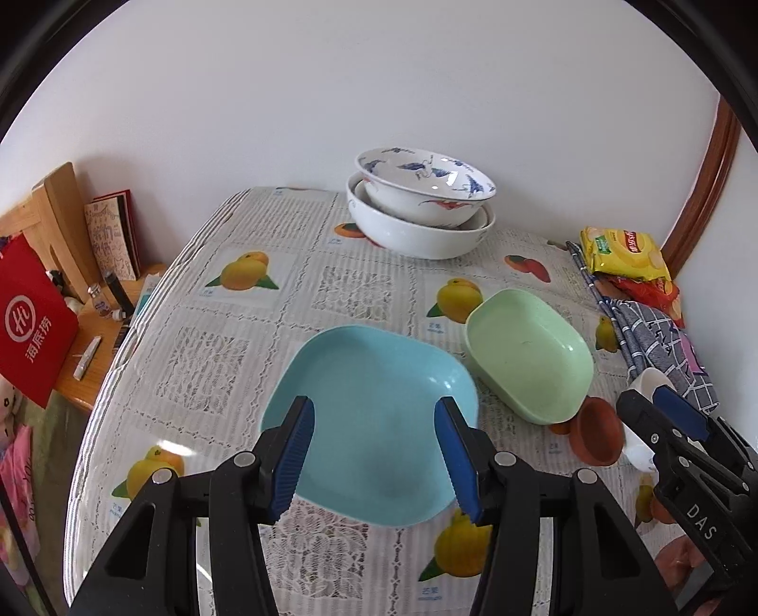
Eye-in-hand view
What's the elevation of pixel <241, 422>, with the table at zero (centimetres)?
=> roughly 0.0 centimeters
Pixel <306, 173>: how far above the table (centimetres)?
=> roughly 2.8 centimeters
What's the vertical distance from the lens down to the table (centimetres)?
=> roughly 21.8 centimeters
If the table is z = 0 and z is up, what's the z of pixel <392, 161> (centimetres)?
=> roughly 7.9 centimeters
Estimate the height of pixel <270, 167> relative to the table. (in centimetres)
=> roughly 3.7 centimeters
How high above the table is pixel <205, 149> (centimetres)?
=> roughly 7.8 centimeters
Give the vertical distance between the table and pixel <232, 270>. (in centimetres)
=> roughly 0.0 centimeters
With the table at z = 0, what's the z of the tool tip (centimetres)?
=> roughly 9.5 centimeters
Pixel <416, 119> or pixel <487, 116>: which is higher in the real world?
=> pixel <487, 116>
